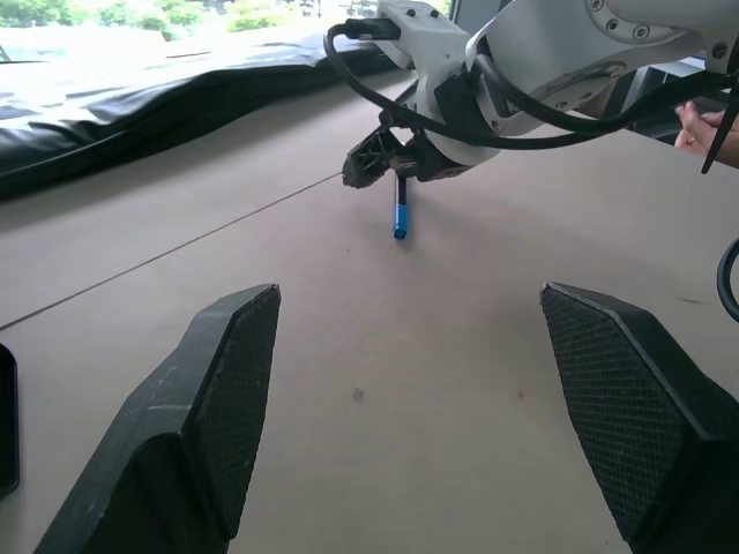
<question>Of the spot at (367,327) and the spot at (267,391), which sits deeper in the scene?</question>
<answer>the spot at (367,327)</answer>
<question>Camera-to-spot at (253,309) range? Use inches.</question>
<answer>approx. 3.3 in</answer>
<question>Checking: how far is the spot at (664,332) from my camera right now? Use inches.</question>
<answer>approx. 2.8 in</answer>
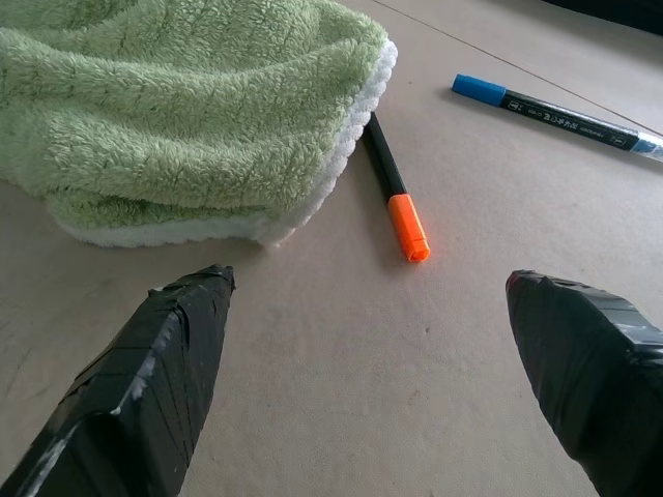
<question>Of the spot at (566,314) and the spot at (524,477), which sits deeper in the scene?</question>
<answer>the spot at (524,477)</answer>
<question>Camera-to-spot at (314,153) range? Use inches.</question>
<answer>approx. 5.6 in</answer>
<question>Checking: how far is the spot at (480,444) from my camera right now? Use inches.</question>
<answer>approx. 5.1 in</answer>
